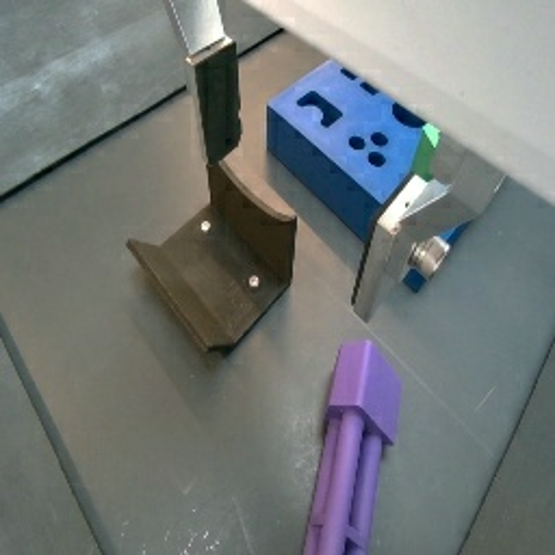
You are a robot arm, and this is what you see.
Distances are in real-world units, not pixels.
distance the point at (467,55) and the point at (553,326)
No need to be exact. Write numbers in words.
Thirty-seven centimetres
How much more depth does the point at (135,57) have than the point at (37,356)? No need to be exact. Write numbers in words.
Fifteen centimetres
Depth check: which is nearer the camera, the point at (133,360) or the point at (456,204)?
The point at (456,204)
